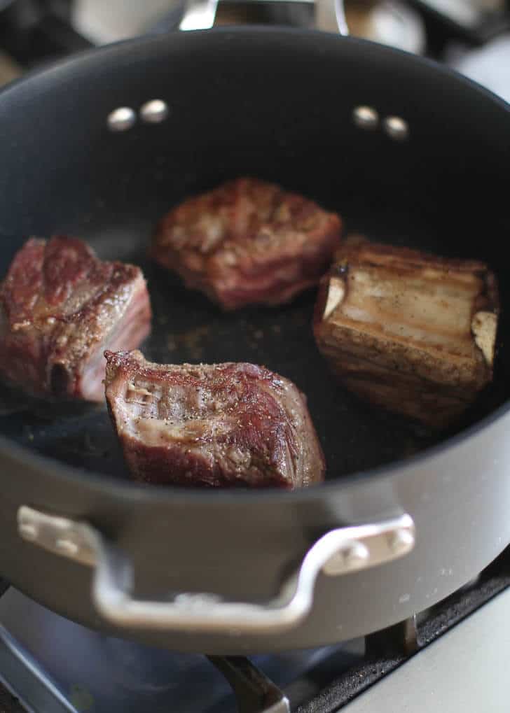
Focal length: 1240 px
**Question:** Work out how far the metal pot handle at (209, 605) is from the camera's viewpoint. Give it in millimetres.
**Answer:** ~420 mm.

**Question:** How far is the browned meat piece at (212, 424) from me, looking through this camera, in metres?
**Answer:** ~0.54 m.

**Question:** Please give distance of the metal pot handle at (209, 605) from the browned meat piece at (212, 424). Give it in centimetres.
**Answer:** ~13 cm.

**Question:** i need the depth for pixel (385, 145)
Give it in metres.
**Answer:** ~0.68 m.

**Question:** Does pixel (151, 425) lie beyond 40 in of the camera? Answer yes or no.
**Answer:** No.

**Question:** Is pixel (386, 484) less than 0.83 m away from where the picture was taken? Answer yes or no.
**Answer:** Yes.

